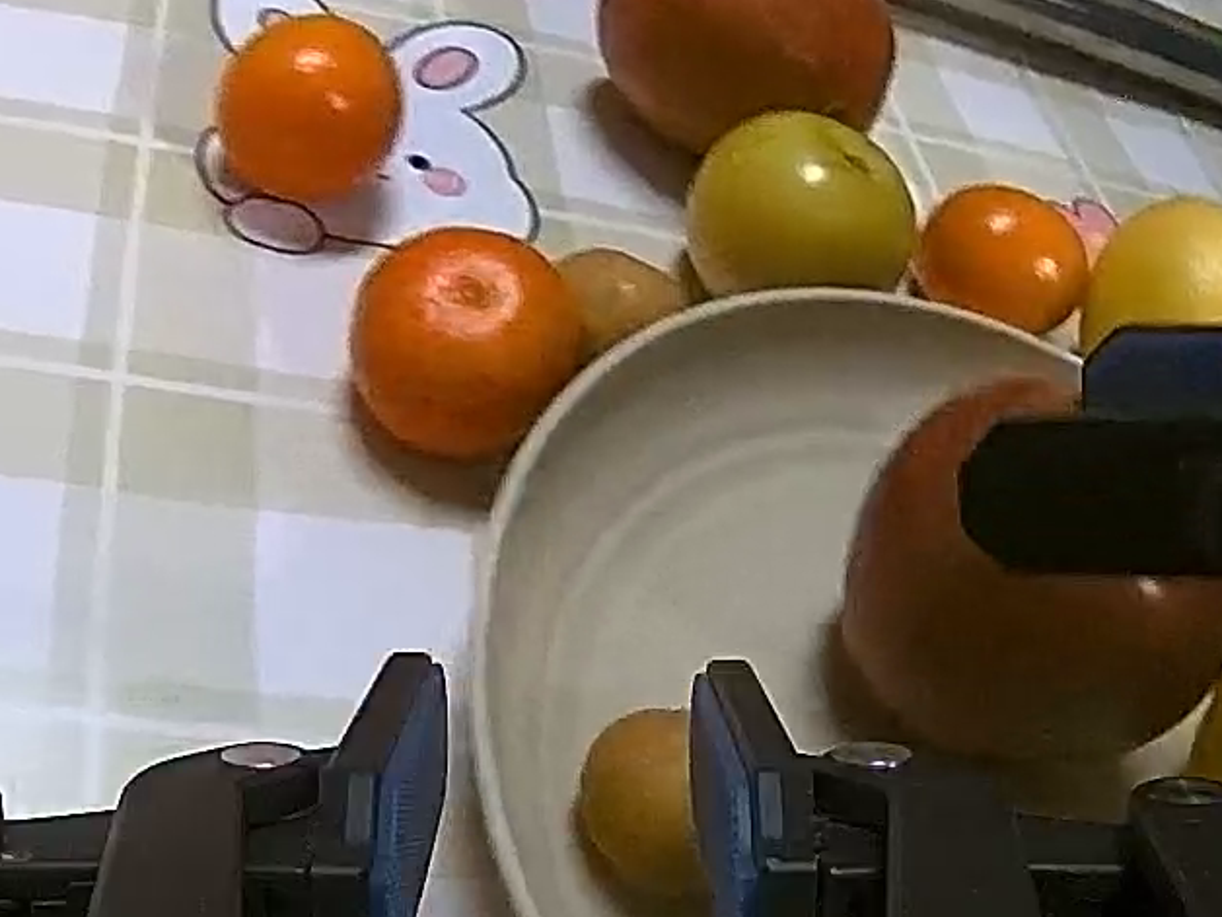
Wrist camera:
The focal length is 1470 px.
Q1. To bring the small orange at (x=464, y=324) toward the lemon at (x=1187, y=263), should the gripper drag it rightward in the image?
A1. Yes.

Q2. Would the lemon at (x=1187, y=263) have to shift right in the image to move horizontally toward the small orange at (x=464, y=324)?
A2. No.

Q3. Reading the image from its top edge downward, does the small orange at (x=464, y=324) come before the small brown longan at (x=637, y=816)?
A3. Yes.

